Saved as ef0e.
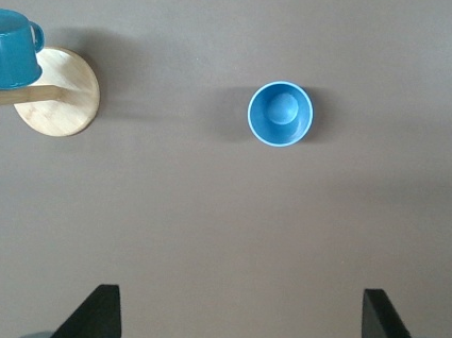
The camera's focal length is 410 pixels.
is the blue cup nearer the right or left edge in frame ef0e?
left
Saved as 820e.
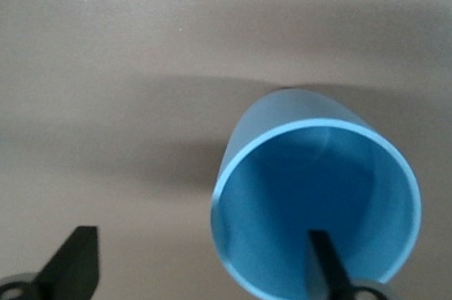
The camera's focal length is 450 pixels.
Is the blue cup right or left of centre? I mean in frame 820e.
right
